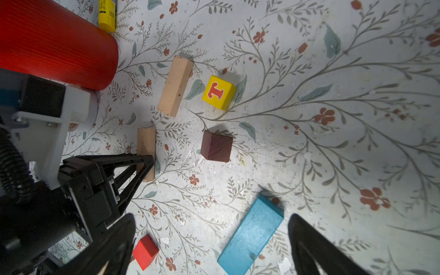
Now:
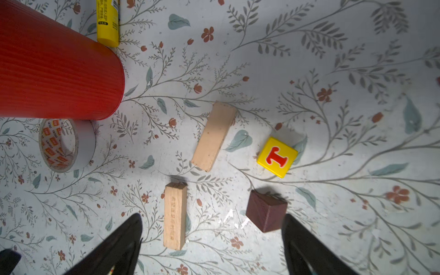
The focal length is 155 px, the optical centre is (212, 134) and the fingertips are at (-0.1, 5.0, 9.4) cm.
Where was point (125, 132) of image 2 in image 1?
[117, 97]
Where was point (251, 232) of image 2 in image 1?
[205, 169]
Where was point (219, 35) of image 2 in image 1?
[181, 6]
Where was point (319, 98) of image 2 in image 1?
[255, 41]
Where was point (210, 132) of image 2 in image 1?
[170, 82]
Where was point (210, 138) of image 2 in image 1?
[171, 86]
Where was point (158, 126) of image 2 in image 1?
[139, 87]
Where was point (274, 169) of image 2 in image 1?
[214, 102]
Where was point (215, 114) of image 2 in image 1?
[174, 66]
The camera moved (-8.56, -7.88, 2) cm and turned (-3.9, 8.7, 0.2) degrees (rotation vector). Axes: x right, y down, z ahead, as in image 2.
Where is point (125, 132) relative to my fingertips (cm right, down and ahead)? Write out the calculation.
Same point in image 1: (117, 97)
Lens distortion: small
With the camera's turn undone = (117, 97) rotated by (3.9, -8.7, -0.2) degrees = (78, 81)
Disparity in y = 81 − 132 = -51 px
Pixels from centre = 81 − 134 = -53 px
Depth = (focal length × move down − pixels from centre × move ahead) / disparity = (155 × (-7.88) − (-53) × 2) / (-51) = (-1221.4 − (-106)) / (-51) = -1115.4 / (-51) = 21.9 cm
Right of the camera = (x − centre x) × depth / focal length = (125 − 212) × 21.9 / 155 = -12.3 cm
Down from the camera = (y − centre y) × depth / focal length = (132 − 134) × 21.9 / 155 = -0.3 cm
From the fingertips = (right, down, depth) − fingertips = (-12.3, -0.3, 21.9) − (-0.1, 5.0, 9.4) = (-12.2, -5.3, 12.5) cm
Between the fingers? no
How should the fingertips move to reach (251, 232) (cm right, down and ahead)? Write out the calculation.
Same point in image 1: (205, 169)
Lens distortion: small
With the camera's turn undone = (205, 169) rotated by (3.9, -8.7, -0.2) degrees = (181, 159)
Disparity in y = 159 − 232 = -73 px
Pixels from centre = 159 − 134 = 25 px
Depth = (focal length × move down − pixels from centre × move ahead) / disparity = (155 × (-7.88) − 25 × 2) / (-73) = (-1221.4 − 50) / (-73) = -1271.4 / (-73) = 17.4 cm
Right of the camera ≈ 4.5 cm
Down from the camera ≈ 10.3 cm
From the fingertips = (right, down, depth) − fingertips = (4.5, 10.3, 17.4) − (-0.1, 5.0, 9.4) = (4.6, 5.3, 8.0) cm
Between the fingers? no
